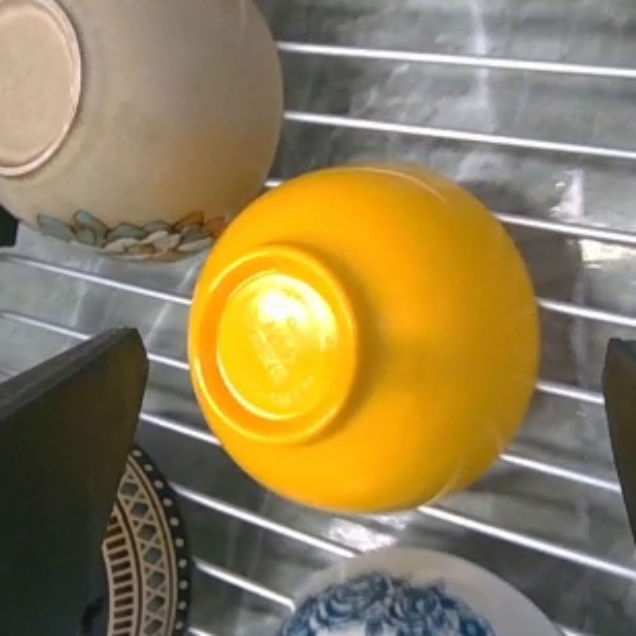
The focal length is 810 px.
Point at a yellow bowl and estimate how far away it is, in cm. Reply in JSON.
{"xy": [362, 339], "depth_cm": 19.6}
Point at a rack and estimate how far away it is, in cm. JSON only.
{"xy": [542, 521], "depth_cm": 28.5}
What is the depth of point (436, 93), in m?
0.305
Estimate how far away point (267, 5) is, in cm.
33.7
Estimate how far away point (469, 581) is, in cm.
23.9
